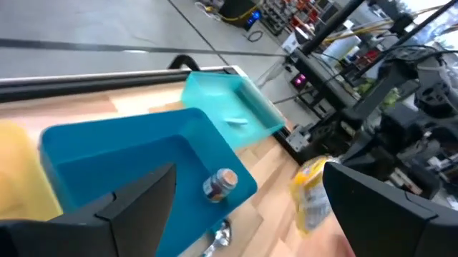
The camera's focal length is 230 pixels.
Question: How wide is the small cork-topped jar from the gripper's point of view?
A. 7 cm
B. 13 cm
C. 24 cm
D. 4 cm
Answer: D. 4 cm

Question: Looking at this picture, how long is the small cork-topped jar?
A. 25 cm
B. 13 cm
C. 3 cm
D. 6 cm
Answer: D. 6 cm

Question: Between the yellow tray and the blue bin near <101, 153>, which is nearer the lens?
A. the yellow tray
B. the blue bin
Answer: A. the yellow tray

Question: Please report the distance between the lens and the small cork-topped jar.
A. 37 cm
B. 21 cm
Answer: A. 37 cm

